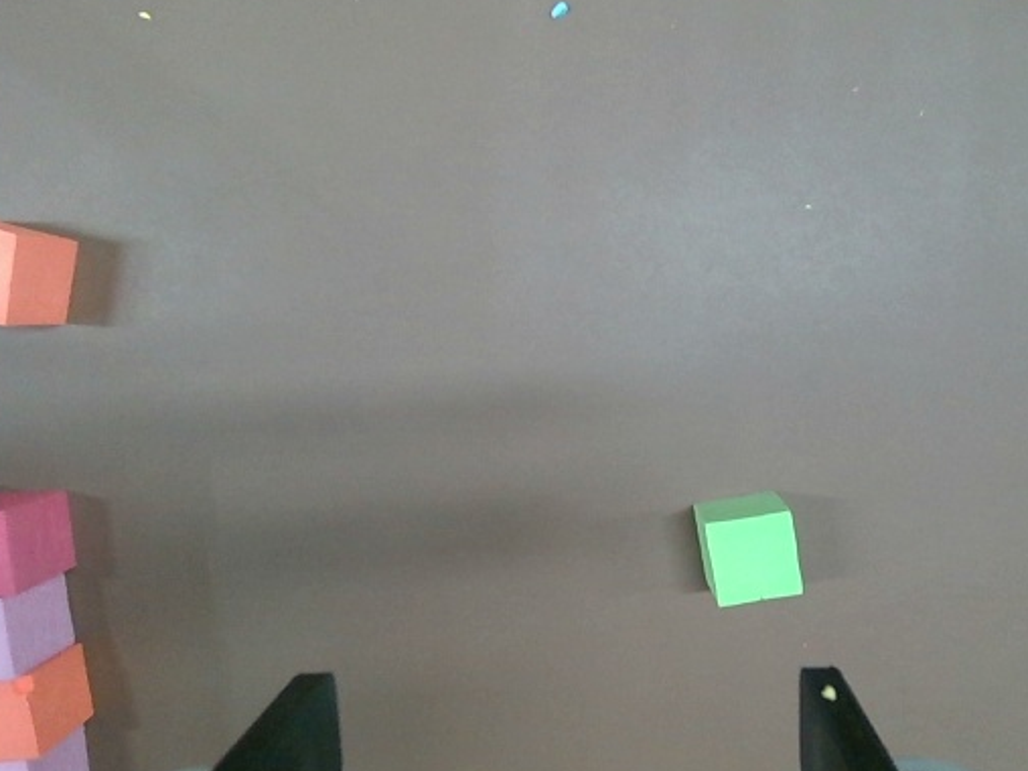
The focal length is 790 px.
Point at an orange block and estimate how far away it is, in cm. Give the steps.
Position in the image: (21, 268)
Edges: (23, 228), (23, 325)
Size in pixels = 325 - 228 = 97 px
True size ≈ 6.5 cm
Distance = focal length * true size / size in pixels = 790 * 6.5 / 97 = 52.9 cm
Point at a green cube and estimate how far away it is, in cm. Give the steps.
Position in the image: (747, 532)
Edges: (701, 557), (795, 541)
Size in pixels = sqrt((795 - 701)^2 + (557 - 541)^2) = 95 px
True size ≈ 6.4 cm
Distance = focal length * true size / size in pixels = 790 * 6.4 / 95 = 53.2 cm
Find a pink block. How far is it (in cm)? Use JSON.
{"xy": [17, 634], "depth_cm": 53.9}
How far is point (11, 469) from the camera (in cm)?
58.3
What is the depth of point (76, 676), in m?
0.589
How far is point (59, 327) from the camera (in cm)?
57.1
